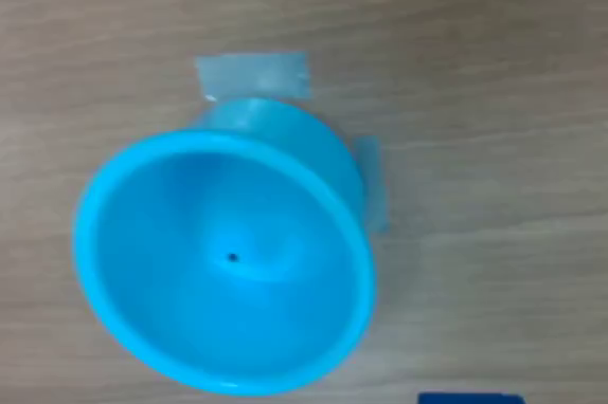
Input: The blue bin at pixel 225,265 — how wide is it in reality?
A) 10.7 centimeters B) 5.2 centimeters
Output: A) 10.7 centimeters
